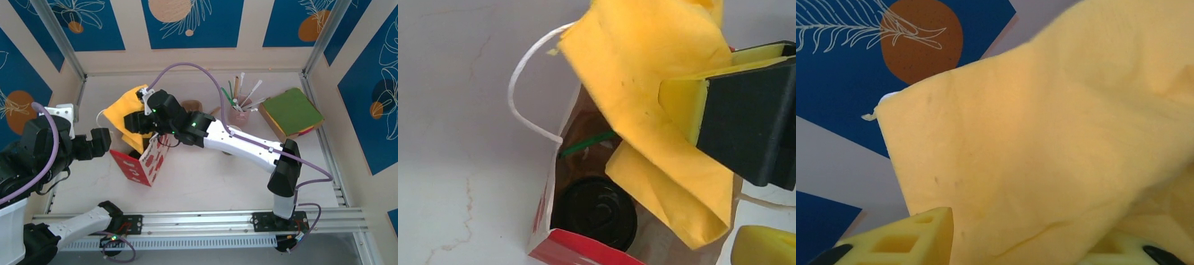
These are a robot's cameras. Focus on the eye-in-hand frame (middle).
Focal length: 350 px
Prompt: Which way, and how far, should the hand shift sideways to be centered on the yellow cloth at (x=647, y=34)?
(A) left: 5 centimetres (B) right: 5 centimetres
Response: B

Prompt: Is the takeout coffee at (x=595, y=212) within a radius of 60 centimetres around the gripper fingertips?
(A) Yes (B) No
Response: A

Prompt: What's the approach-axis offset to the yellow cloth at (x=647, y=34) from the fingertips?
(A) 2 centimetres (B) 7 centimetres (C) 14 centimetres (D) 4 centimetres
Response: C

